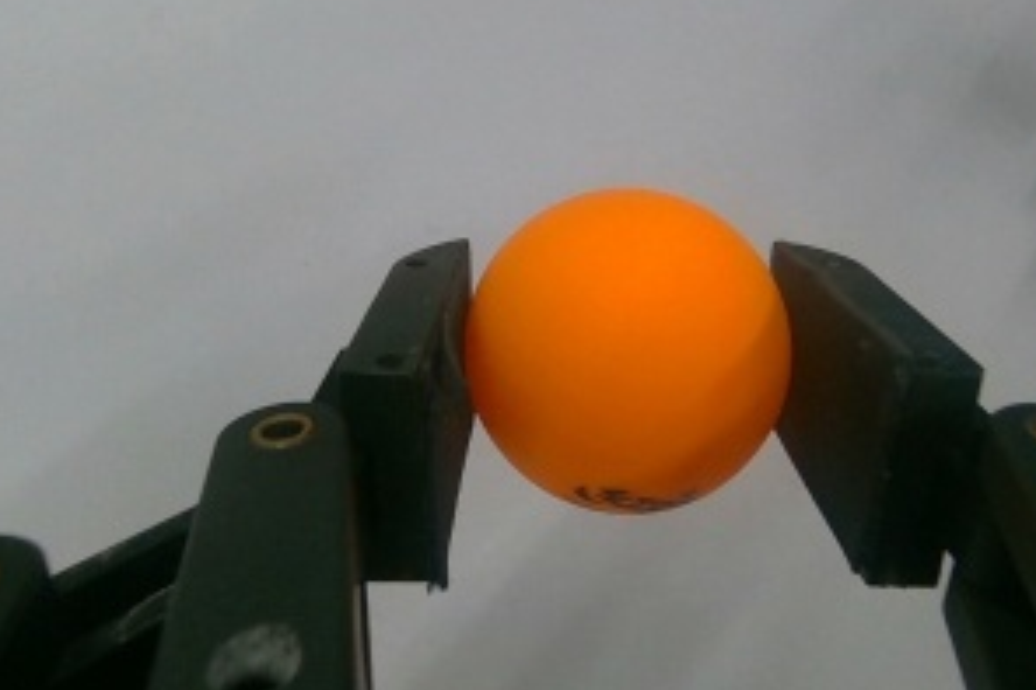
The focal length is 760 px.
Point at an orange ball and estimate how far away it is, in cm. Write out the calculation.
Pixel: (628, 327)
Endpoints: (467, 350), (789, 350)
Apparent span = 789 - 467 = 322 px
Physical span ≈ 3.8 cm
Depth = focal length * physical span / apparent span = 760 * 3.8 / 322 = 9.0 cm
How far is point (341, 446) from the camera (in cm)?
7.0
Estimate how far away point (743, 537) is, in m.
0.178
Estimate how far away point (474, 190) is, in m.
0.222
